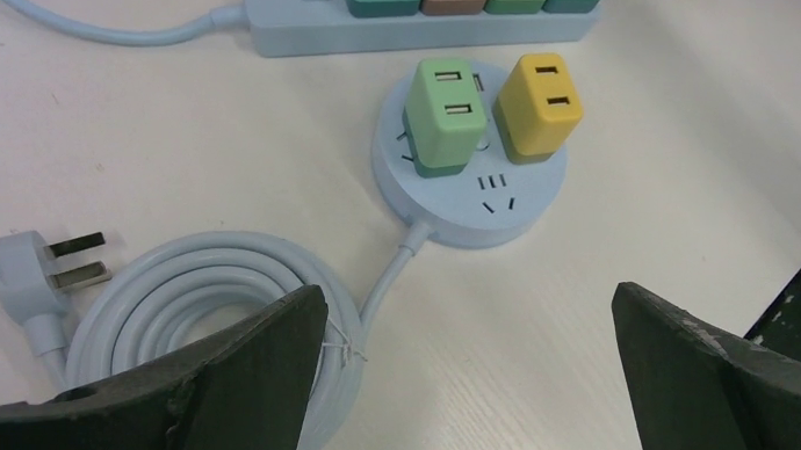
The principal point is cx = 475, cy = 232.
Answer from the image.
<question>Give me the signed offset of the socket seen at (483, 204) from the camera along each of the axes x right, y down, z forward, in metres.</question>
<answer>(0.004, -0.014, 0.263)</answer>
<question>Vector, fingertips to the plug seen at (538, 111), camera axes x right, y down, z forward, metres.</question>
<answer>(0.031, -0.076, 0.088)</answer>
